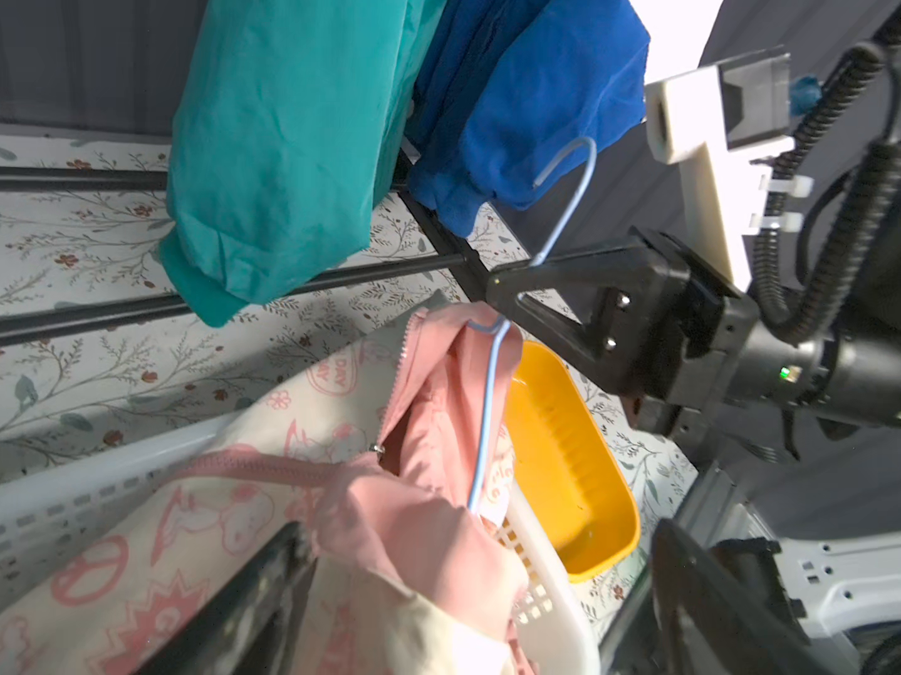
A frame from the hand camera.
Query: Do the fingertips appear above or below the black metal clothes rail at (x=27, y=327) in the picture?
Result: Below
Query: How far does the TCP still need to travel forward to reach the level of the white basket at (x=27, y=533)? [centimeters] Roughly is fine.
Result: Around 8 cm
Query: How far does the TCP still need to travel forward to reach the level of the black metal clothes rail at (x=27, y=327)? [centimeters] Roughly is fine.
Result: Around 21 cm
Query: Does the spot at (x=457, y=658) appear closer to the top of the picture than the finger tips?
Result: No
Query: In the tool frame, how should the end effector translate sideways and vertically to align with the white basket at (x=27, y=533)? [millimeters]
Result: 225 mm to the left, 103 mm down
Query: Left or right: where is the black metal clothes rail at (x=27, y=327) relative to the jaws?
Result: Left
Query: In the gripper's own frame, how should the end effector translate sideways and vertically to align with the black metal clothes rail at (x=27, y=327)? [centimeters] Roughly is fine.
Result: 33 cm to the left, 7 cm down
